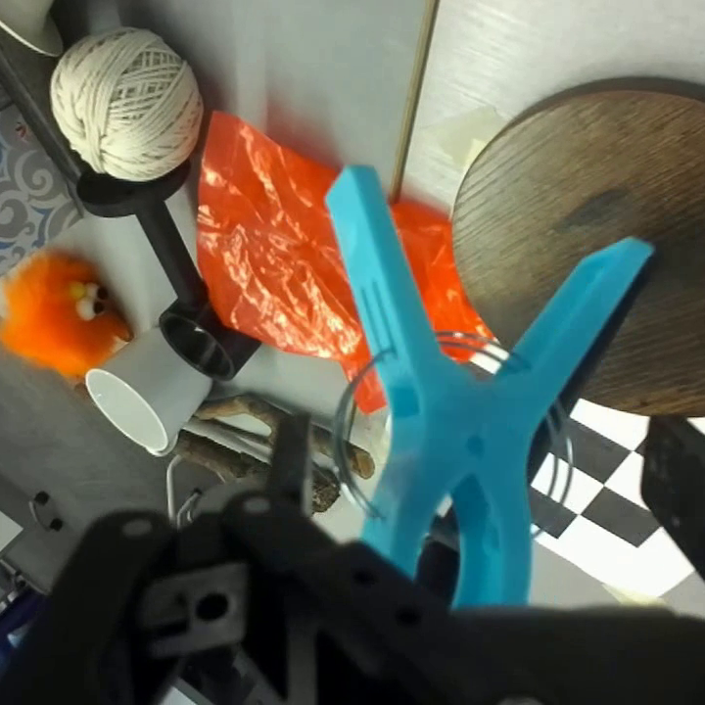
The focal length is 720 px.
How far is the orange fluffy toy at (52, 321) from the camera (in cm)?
64.1
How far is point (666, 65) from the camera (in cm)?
26.5
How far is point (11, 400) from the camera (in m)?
3.977
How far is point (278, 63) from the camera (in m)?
0.358
